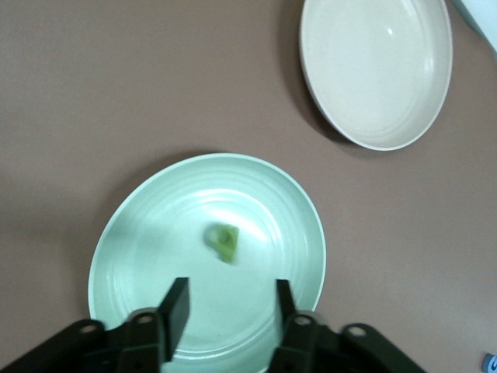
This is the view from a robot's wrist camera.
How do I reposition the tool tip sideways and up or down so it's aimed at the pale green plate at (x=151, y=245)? left: 2.7 inches; up: 0.5 inches
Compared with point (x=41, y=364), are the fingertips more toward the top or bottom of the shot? top
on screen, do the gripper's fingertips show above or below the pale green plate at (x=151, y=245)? below
